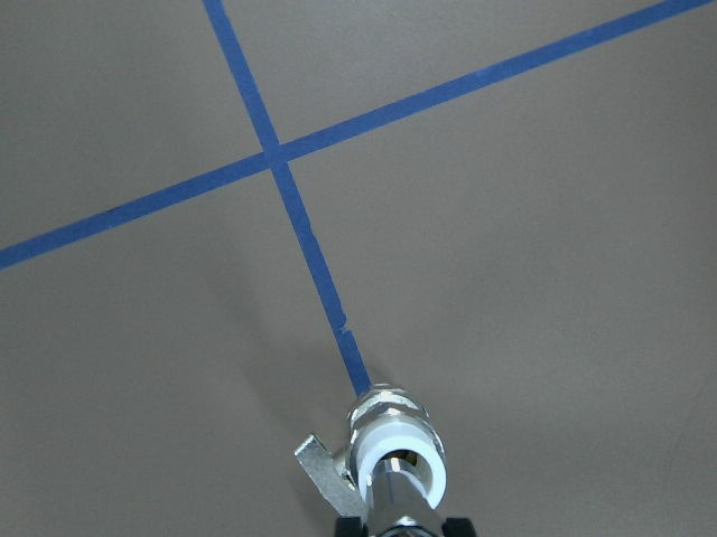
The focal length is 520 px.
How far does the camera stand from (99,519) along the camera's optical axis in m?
0.28

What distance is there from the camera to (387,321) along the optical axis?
0.951 ft

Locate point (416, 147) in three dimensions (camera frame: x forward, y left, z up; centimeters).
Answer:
(29.1, -3.2, 6.7)

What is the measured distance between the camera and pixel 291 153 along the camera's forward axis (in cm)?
28.9

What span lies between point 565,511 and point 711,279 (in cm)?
15.7

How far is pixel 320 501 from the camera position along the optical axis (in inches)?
11.31

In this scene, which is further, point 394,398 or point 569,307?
point 569,307

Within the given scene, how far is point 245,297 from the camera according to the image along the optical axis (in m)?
0.29

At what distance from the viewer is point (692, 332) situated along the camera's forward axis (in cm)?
29.5

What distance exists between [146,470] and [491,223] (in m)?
0.24

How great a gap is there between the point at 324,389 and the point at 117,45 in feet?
0.73

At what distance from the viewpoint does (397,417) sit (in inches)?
8.54

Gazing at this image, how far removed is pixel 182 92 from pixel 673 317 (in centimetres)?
30.6

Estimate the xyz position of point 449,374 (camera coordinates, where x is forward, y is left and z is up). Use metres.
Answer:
(0.290, -0.051, -0.061)

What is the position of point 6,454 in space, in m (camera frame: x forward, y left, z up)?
(0.283, 0.194, -0.104)

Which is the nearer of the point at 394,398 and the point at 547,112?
the point at 394,398

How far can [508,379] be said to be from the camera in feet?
0.95

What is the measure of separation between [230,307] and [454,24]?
20.4 centimetres

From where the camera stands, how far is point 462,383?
290 millimetres

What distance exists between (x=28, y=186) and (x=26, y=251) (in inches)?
1.41

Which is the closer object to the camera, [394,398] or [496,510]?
[394,398]
